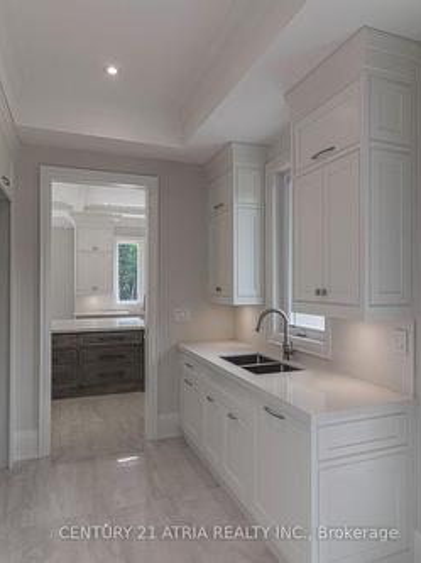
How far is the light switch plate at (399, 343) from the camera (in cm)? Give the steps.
Opposite edges: (399, 328), (400, 354)
Physical size ≈ 14.0 cm
Size in pixels = √((400 - 399)² + (354 - 328)²) = 26 px
Focal length ≈ 400 px
Depth = focal length · physical size / size in pixels = 400 · 14.0 / 26 = 215.4 cm
